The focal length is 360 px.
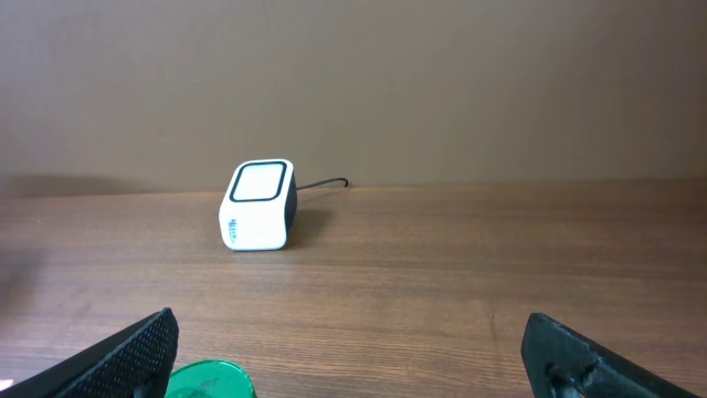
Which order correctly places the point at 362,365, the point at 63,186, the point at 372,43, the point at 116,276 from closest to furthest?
the point at 362,365
the point at 116,276
the point at 372,43
the point at 63,186

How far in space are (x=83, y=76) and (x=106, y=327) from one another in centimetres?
48.9

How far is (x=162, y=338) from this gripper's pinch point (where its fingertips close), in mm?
46

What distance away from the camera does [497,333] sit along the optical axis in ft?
1.06

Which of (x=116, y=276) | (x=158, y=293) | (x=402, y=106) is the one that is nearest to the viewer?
(x=158, y=293)

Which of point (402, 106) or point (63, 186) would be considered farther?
point (63, 186)

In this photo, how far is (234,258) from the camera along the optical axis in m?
0.47

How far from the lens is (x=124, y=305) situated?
0.41 metres

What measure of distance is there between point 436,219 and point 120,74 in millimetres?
590

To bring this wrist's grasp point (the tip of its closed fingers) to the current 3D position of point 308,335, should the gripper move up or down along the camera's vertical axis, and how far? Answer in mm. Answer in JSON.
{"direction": "down", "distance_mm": 96}

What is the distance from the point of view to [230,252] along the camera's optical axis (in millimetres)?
488

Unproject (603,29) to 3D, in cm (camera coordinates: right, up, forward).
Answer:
(34.9, 23.3, 48.8)

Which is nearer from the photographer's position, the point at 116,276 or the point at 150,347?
the point at 150,347

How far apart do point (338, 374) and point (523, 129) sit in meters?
0.47

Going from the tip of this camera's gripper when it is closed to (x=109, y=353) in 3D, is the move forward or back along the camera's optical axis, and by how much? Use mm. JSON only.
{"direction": "back", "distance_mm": 25}

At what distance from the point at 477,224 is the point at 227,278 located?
0.34m

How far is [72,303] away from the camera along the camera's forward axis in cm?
42.0

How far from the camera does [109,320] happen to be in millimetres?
388

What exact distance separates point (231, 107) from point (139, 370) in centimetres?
59.6

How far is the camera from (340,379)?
0.29 metres

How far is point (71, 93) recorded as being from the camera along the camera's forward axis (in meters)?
0.65

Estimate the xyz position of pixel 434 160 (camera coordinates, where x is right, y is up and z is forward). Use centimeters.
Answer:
(14.4, 6.3, 60.8)

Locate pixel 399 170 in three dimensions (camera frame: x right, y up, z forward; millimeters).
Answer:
(86, 48, 626)

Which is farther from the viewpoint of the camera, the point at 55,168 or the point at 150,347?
the point at 55,168

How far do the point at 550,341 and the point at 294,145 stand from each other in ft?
1.91

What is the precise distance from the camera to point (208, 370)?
21.4 centimetres

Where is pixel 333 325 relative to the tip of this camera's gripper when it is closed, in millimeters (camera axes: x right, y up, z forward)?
(-16, -90, 255)
